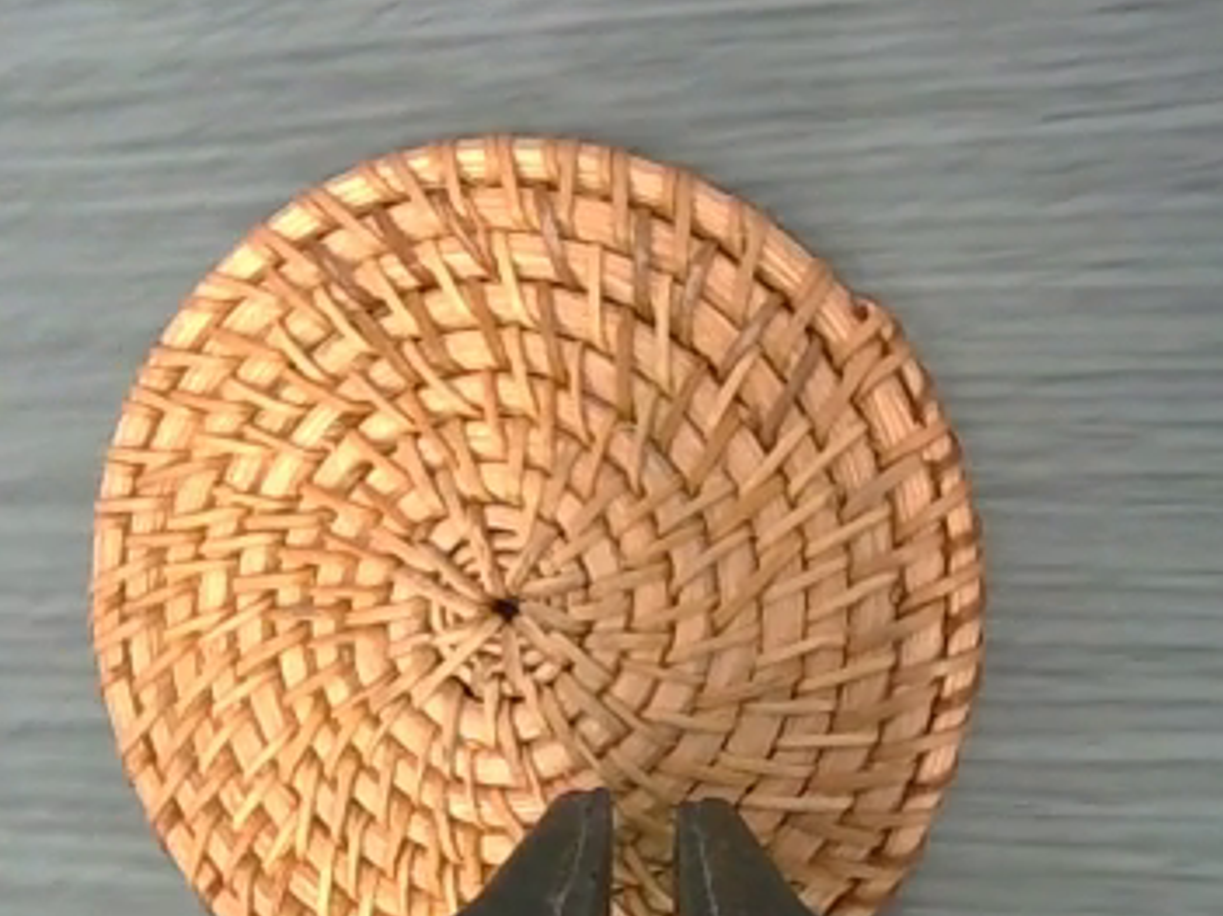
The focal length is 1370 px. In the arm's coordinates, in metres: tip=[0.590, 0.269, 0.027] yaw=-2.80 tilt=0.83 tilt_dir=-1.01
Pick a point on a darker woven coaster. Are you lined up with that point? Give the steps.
Darker woven coaster: at (534, 559)
Where the gripper would land if lowered straight down: (642, 825)
Gap right in the picture ≈ -0.011 m
Gap up in the picture ≈ 0.029 m
Picture right, in the arm's axes = (cos(yaw), sin(yaw)) = (cos(-2.80), sin(-2.80)) = (-0.942, -0.335)
Picture up, in the arm's axes = (-sin(yaw), cos(yaw)) = (0.335, -0.942)
Move = gap right × picture right + gap up × picture up = -0.011 × (-0.942, -0.335) + 0.029 × (0.335, -0.942) = (0.020, -0.024) m
New position = tip + move = (0.590, 0.269) + (0.020, -0.024) = (0.610, 0.245) m
Length of the move = √(0.020² + (-0.024)²) = 0.031 m
Lined up (within 0.02 m)? 0.031 ≥ 0.02, so no
